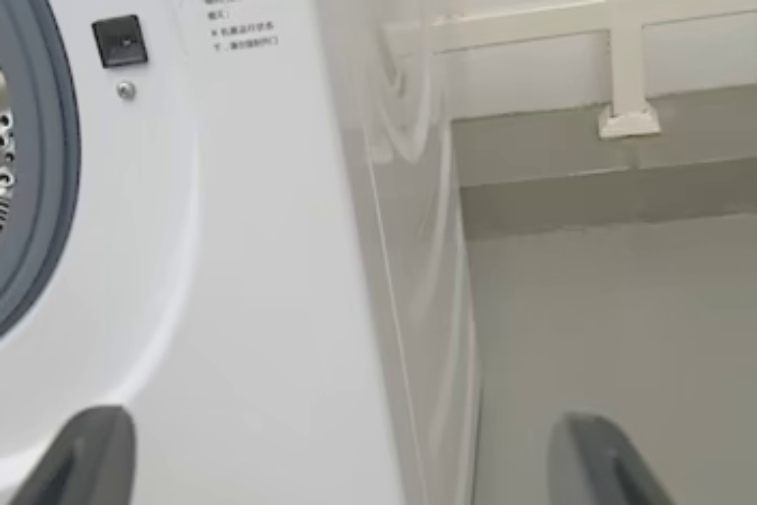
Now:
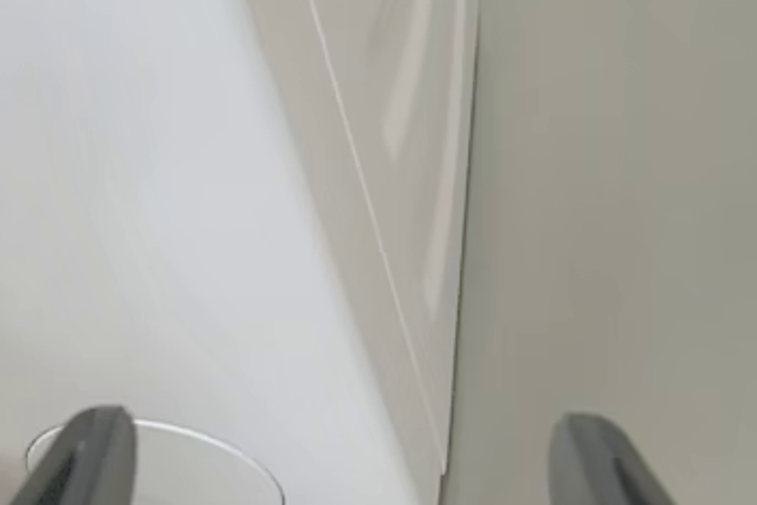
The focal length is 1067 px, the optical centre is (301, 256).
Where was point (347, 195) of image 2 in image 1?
[414, 460]
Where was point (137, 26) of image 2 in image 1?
[327, 351]
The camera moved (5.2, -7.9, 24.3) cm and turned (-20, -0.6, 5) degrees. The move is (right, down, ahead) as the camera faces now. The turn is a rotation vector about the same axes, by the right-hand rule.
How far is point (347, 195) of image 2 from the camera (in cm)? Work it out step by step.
Match in image 1: (414, 460)
Lens distortion: small
Corrected for the turn = (414, 460) rotated by (20, 0.6, -5) degrees = (426, 73)
Parallax in y = 73 - 195 = -122 px
Pixels from centre = 73 - 256 = -183 px
Depth = (focal length × move down - pixels from centre × move ahead) / parallax = (1067 × (-7.9) - (-183) × 24.3) / (-122) = (-8429.3 - (-4446.9)) / (-122) = -3982.4 / (-122) = 32.6 cm
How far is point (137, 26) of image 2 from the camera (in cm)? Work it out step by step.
Match in image 1: (327, 351)
Lens distortion: small
Corrected for the turn = (327, 351) rotated by (20, 0.6, -5) degrees = (331, -31)
Parallax in x = 331 - 137 = 194 px
Pixels from centre = 331 - 301 = 30 px
Depth = (focal length × move right - pixels from centre × move ahead) / parallax = (1067 × 5.2 - 30 × 24.3) / 194 = (5548.4 - 729) / 194 = 4819.4 / 194 = 24.8 cm
